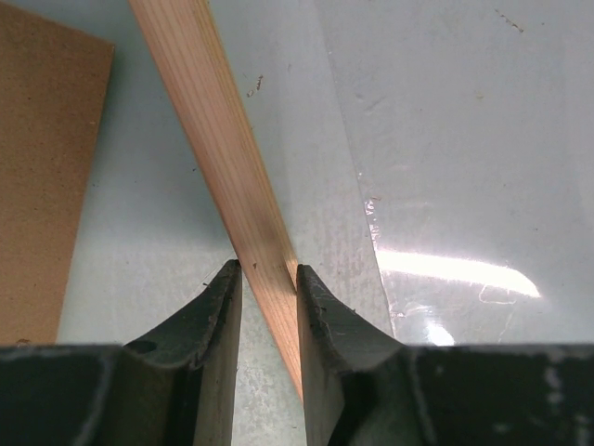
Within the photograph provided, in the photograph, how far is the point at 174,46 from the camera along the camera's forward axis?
0.361ft

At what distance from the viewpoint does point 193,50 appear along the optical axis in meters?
0.11

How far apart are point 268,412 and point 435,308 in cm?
9.9

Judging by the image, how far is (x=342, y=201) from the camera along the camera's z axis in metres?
0.16

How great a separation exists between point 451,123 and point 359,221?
5.2 centimetres

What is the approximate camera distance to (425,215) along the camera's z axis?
174 millimetres

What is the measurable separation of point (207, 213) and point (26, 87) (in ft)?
0.22

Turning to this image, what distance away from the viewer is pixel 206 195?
0.14 metres

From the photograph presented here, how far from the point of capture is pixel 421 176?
165 millimetres

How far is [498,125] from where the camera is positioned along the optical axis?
0.538 feet

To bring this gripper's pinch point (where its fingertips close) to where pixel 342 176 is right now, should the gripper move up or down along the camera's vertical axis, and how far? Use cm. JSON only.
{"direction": "up", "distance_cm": 3.6}

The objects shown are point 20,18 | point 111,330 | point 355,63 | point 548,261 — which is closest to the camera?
point 20,18

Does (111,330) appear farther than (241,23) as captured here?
Yes

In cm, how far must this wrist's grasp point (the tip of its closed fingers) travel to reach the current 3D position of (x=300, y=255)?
2.0

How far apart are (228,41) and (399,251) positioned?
0.363 feet

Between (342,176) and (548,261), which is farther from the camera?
(548,261)

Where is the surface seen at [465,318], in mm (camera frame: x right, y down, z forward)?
(87, 49, 210)

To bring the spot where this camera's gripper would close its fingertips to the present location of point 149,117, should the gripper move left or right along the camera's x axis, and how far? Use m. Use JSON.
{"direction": "left", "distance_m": 0.039}

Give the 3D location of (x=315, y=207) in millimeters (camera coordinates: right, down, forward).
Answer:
(7, -6, 158)

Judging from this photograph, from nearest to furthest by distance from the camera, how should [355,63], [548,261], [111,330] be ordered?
[355,63], [111,330], [548,261]

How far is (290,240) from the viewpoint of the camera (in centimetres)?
16.1

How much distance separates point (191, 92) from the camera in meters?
0.12

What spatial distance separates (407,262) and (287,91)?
0.311ft

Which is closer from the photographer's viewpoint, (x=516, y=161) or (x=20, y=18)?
(x=20, y=18)

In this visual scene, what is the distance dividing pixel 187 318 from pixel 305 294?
0.110 ft

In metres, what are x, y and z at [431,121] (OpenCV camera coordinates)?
(0.051, -0.039, 0.155)

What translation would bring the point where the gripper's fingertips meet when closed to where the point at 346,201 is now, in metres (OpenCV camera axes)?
(0.029, -0.027, 0.011)
